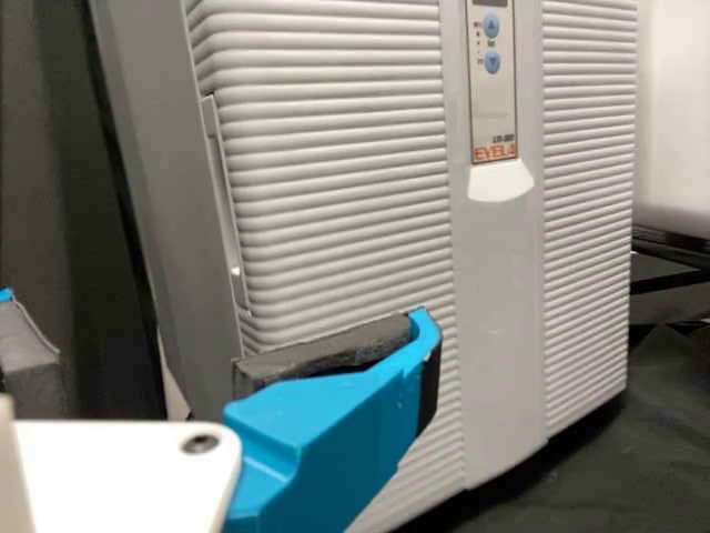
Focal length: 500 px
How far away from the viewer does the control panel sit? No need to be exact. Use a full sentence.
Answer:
From the viewpoint of this photo, the control panel is 305 mm away.
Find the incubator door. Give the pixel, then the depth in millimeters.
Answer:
(332, 222), 259 mm
